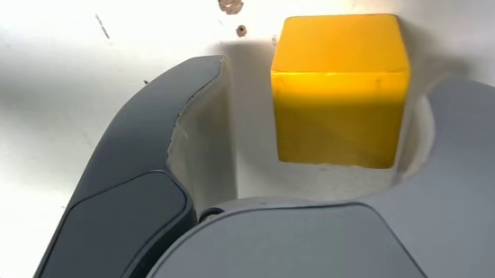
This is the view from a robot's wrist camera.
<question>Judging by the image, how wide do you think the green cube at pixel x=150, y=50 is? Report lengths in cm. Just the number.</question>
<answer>Green cube not visible.</answer>
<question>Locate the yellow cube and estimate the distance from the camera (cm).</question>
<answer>x=339, y=87, 9.9 cm</answer>
